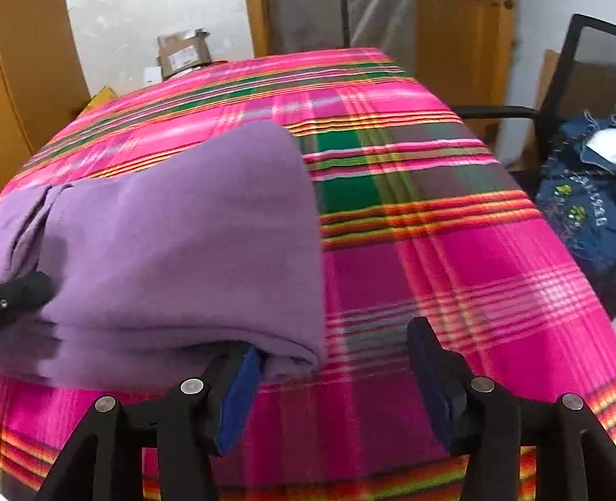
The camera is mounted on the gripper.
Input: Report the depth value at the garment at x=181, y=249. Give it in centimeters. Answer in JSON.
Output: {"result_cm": 13.3}
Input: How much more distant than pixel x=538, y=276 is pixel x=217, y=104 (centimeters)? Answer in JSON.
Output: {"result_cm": 24.5}
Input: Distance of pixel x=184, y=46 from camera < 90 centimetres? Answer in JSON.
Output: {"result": false}
